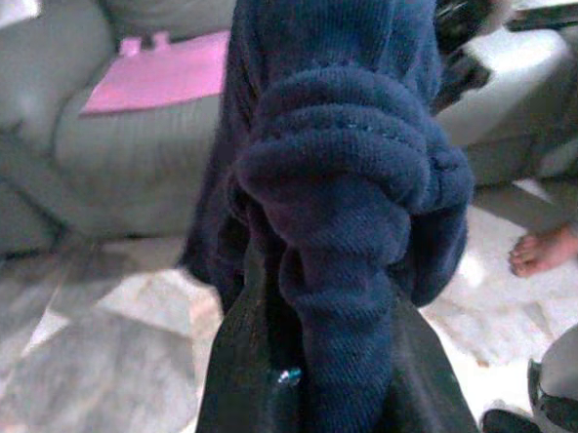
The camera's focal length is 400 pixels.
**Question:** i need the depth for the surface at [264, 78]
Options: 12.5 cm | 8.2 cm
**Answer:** 8.2 cm

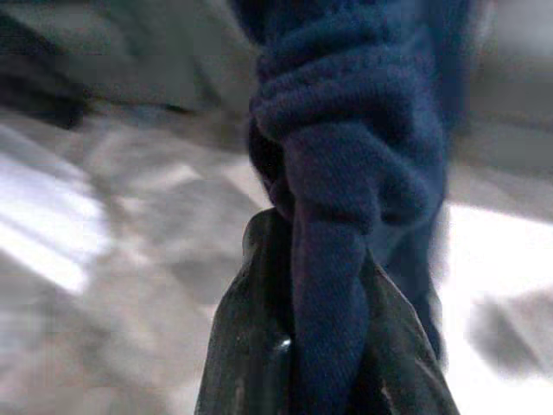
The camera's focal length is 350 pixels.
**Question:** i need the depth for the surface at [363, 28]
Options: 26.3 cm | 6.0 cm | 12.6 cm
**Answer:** 6.0 cm

